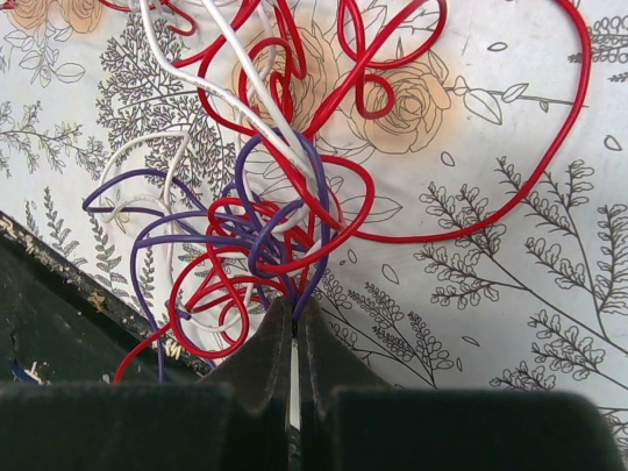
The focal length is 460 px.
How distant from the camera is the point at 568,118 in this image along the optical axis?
0.111 meters

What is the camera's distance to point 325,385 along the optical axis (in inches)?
3.07

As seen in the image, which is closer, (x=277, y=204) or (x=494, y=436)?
(x=494, y=436)

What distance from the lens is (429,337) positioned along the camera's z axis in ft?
0.440

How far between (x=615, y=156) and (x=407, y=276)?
2.33 inches

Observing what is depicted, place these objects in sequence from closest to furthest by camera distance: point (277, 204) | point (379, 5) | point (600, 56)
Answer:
1. point (600, 56)
2. point (379, 5)
3. point (277, 204)

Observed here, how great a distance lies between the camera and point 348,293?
0.145 metres

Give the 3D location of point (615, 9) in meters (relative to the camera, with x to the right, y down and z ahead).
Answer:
(0.067, -0.050, 0.105)

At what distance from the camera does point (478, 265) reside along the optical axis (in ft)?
0.411

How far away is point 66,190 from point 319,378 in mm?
179

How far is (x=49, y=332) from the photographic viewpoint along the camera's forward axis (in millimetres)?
241

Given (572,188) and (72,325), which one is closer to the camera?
(572,188)

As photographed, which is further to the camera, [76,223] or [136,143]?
[76,223]

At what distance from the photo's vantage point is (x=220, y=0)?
15.5cm

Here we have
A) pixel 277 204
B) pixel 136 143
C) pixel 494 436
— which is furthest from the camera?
pixel 136 143

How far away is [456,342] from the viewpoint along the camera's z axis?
5.13 inches

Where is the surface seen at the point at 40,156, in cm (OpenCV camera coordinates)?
(-13.2, -3.8, 21.7)

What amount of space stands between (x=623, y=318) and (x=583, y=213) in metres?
0.027

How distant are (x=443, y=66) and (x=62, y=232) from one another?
0.186m

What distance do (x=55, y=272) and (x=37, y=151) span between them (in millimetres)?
69

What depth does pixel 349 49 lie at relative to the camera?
13.5 cm

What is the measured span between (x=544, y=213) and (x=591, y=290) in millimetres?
22

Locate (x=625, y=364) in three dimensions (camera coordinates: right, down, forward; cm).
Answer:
(7.6, 3.1, 11.1)
